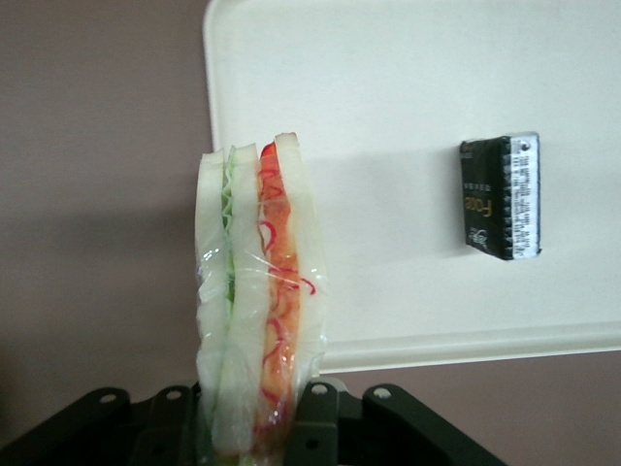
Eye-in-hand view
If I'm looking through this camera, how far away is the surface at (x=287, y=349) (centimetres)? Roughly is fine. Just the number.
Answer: 12
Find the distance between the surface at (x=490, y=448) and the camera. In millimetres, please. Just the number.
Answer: 314
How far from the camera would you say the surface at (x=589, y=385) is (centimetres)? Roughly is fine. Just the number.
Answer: 31
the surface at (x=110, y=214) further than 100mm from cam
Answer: Yes.
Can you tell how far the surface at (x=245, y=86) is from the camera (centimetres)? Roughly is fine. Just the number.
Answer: 25
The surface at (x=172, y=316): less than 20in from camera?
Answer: Yes.
